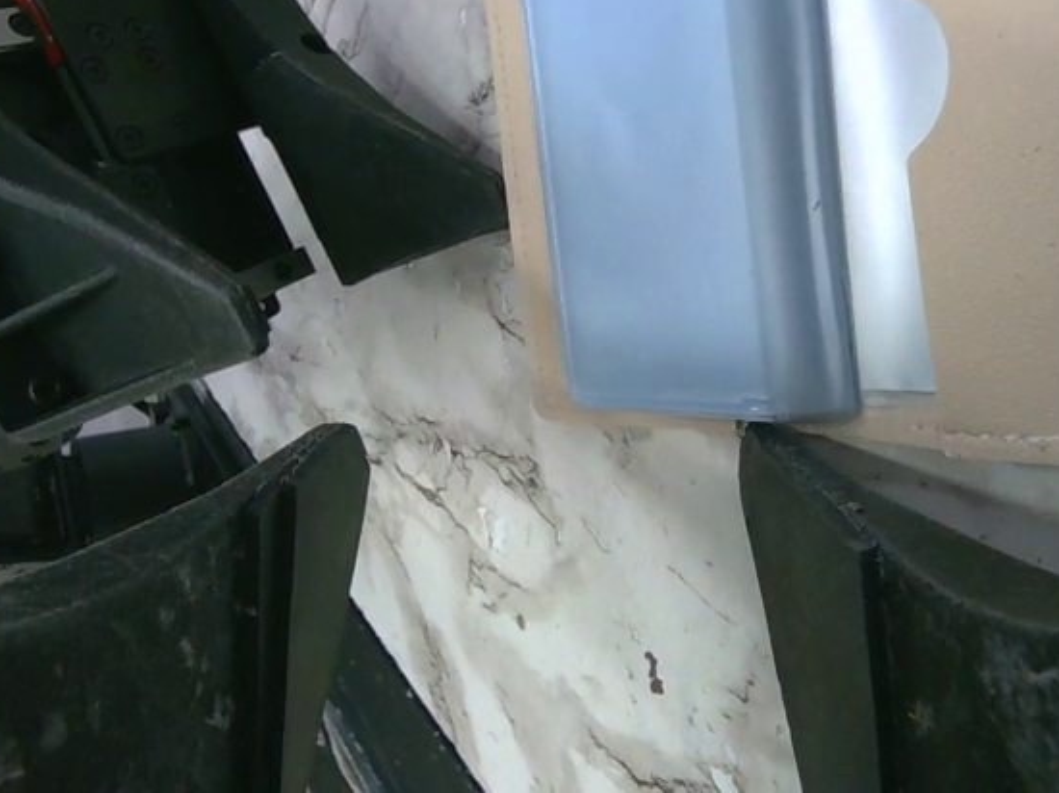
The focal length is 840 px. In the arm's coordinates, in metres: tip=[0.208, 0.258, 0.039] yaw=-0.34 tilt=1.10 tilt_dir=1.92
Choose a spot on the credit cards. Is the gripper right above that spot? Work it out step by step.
Credit cards: pixel (694, 158)
Going straight down, the gripper lands at: (657, 422)
Error right in the picture ≈ 0.016 m
Error up in the picture ≈ 0.049 m
Picture right, in the arm's axes = (cos(yaw), sin(yaw)) = (cos(-0.34), sin(-0.34)) = (0.943, -0.333)
Picture up, in the arm's axes = (-sin(yaw), cos(yaw)) = (0.333, 0.943)
Move = error right × picture right + error up × picture up = 0.016 × (0.943, -0.333) + 0.049 × (0.333, 0.943) = (0.031, 0.041) m
New position = tip + move = (0.208, 0.258) + (0.031, 0.041) = (0.239, 0.299) m
Distance to move = √(0.031² + 0.041²) = 0.051 m
Lined up (within 0.02 m)? 0.051 ≥ 0.02, so no
